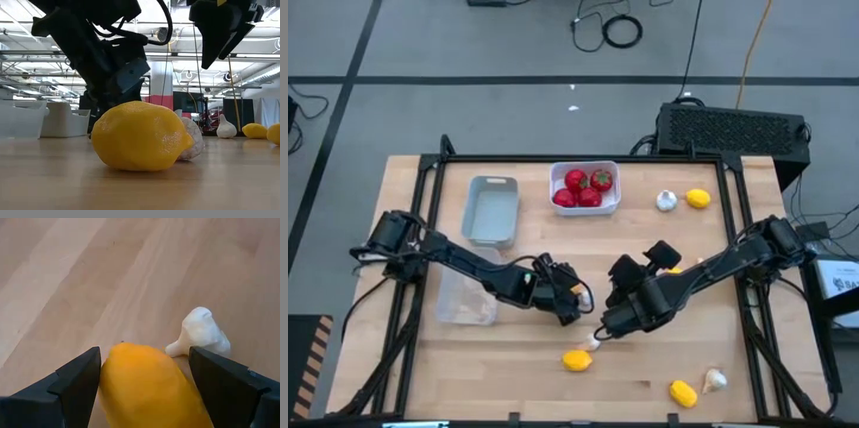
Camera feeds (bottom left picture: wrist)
Is the gripper more to the left than the garlic bulb at pixel (201,332) is? Yes or no?

Yes.

Are my fingertips within 1 centimeter of the orange lemon at pixel (151,387)? Yes or no?

No.

Estimate how much forward motion is left before the fingertips come level with the garlic bulb at pixel (201,332).

0.7 centimeters.

In the gripper's own coordinates, how far up or down is the garlic bulb at pixel (201,332) from its approach axis?

Up: 1.3 centimeters.

